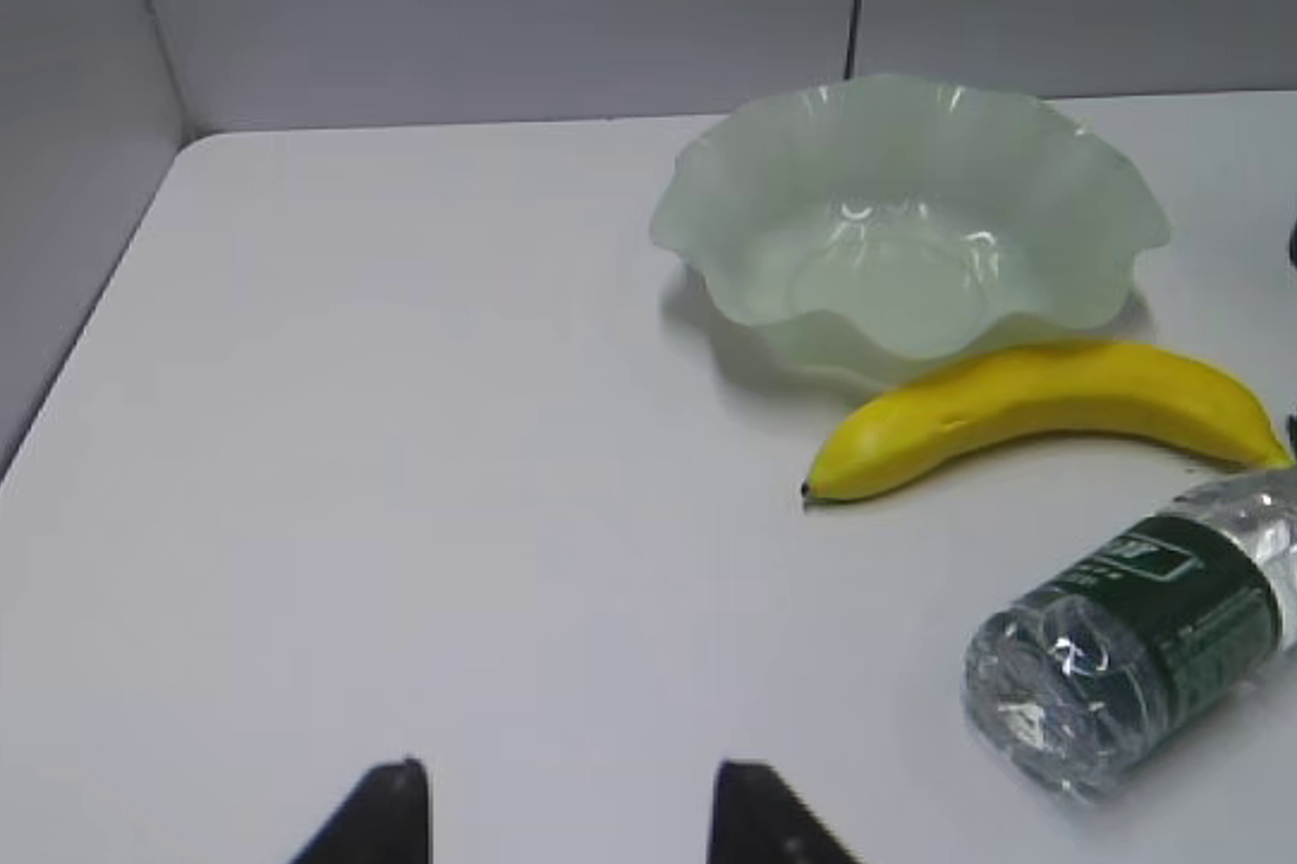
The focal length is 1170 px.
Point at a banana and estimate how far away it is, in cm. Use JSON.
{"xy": [1042, 410], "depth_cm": 47.3}
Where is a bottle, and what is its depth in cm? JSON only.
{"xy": [1152, 666], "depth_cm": 34.5}
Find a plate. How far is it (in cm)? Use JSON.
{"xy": [908, 223], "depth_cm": 59.3}
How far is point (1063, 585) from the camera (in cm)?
36.9
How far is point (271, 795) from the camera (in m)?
0.404
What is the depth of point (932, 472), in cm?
48.0
